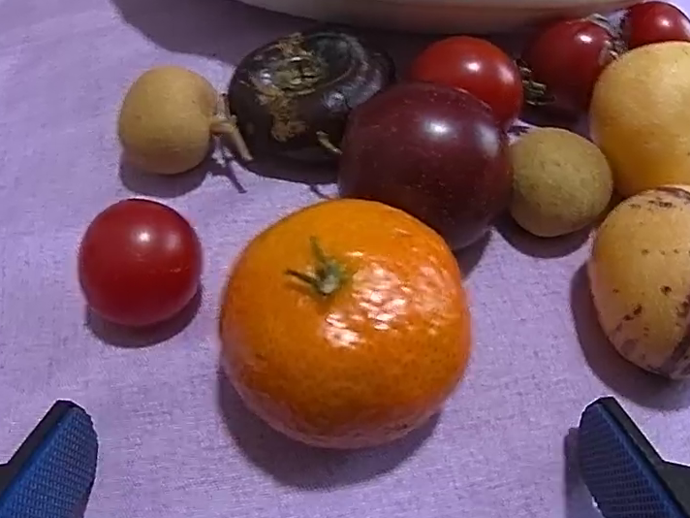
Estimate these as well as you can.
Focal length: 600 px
Looking through the camera, which side of the small orange fruit at (344, 321) does the red cherry tomato at (140, 255) sit on, right or left?
(A) right (B) left
=> B
From the camera's spot, on which side of the small orange fruit at (344, 321) should I tell someone to look for the red cherry tomato at (140, 255), right or left?
(A) left (B) right
=> A
